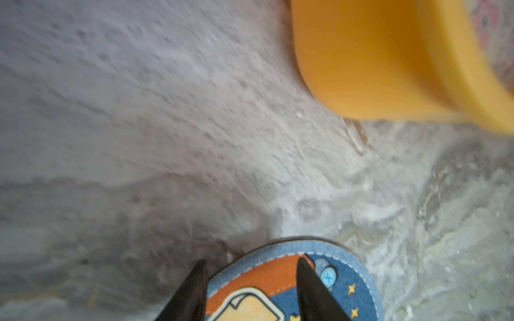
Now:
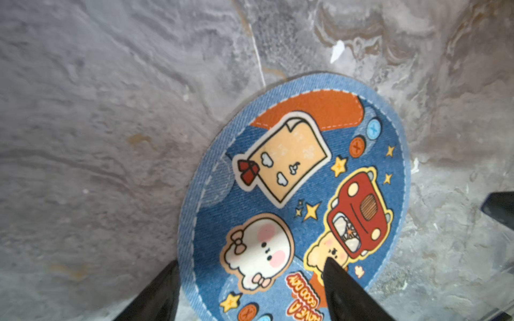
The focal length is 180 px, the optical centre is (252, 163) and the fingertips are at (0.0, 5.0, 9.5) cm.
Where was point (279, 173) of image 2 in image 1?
out of view
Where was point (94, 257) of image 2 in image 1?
out of view
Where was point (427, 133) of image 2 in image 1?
[414, 282]
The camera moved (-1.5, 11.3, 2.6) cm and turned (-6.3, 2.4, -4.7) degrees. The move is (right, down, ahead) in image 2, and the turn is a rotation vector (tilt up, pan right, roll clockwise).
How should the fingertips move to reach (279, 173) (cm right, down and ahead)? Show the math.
Match in image 1: out of view, so can't triangulate
Estimated depth ≈ 10.3 cm
Right of the camera = (x - centre x) * depth / focal length = (279 - 252) * 10.3 / 180 = 1.5 cm
Down from the camera = (y - centre y) * depth / focal length = (173 - 163) * 10.3 / 180 = 0.6 cm
Offset = (right, down, depth) - fingertips = (1.5, 0.6, 10.3) - (0.0, 5.0, 9.5) = (1.5, -4.4, 0.8) cm
Would the fingertips close on that exact spot? no
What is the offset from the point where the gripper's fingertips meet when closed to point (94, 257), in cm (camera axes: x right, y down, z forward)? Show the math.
Match in image 1: out of view, so can't triangulate
Estimated depth ≈ 8.1 cm
Right of the camera ≈ -7.1 cm
Down from the camera ≈ 3.9 cm
Offset = (right, down, depth) - fingertips = (-7.1, 3.9, 8.1) - (0.0, 5.0, 9.5) = (-7.1, -1.1, -1.4) cm
Would the fingertips close on that exact spot? no
